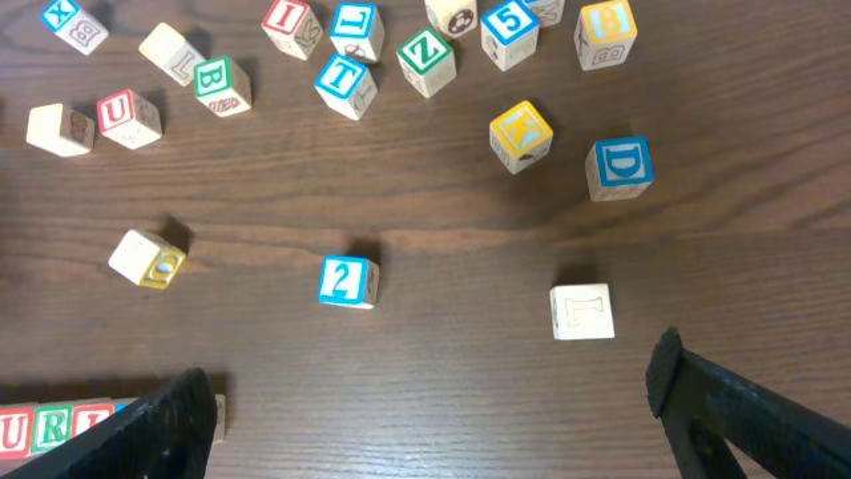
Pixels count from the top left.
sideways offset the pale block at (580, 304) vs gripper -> right 90 millimeters
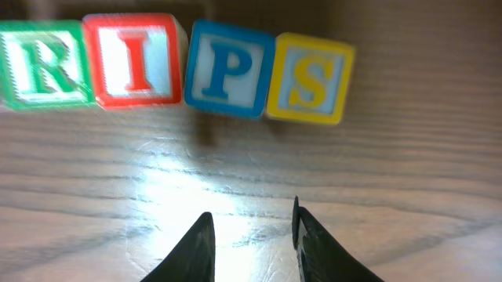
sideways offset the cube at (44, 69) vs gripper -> left 68 millimeters
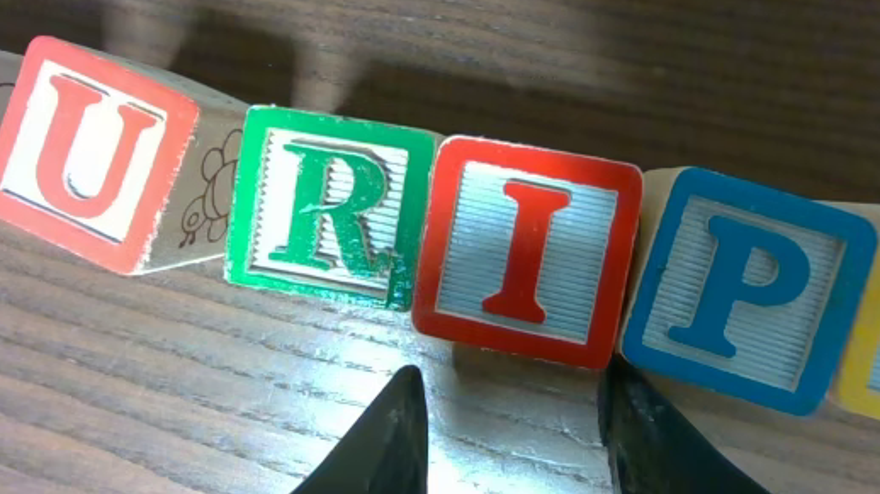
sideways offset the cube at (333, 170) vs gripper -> left 25 millimeters
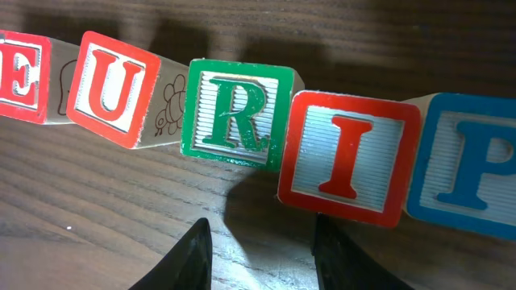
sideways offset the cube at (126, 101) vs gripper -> left 39 millimeters
